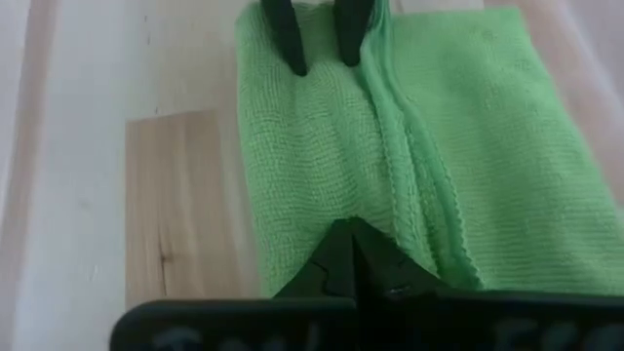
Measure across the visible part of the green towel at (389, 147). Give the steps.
Actual span ≈ 13.3 cm
Endpoints: (242, 148), (586, 147)
Span in the image = √((586 − 242)² + (148 − 147)²) = 344 px
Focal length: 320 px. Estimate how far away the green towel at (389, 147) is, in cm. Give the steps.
Distance = focal length × actual span ÷ span in the image = 320 × 13.3 ÷ 344 = 12.4 cm
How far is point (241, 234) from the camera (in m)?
0.117
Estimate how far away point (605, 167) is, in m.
0.135
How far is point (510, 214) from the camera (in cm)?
11.4
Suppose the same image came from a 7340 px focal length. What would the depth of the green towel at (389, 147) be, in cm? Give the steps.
Distance = focal length × actual span ÷ span in the image = 7340 × 13.3 ÷ 344 = 283.8 cm
